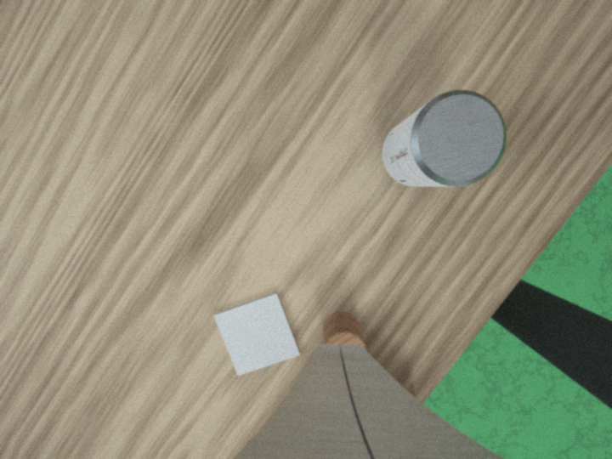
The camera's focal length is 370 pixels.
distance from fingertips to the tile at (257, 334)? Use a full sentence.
From the fingertips, the distance to the tile at (257, 334) comes to 27.8 cm.

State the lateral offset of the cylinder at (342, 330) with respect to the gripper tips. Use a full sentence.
The side-to-side move that centers the gripper on the cylinder at (342, 330) is 1.8 cm right.

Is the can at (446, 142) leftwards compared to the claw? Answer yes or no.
No.

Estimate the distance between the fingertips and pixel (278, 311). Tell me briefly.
Pixel (278, 311) is located 26.5 cm from the end effector's fingertips.

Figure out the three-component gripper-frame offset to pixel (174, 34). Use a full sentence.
Seen from the gripper's frame, the fingertips reach pixel (174, 34) by moving 14.8 cm left, 21.6 cm up and 25.1 cm forward.

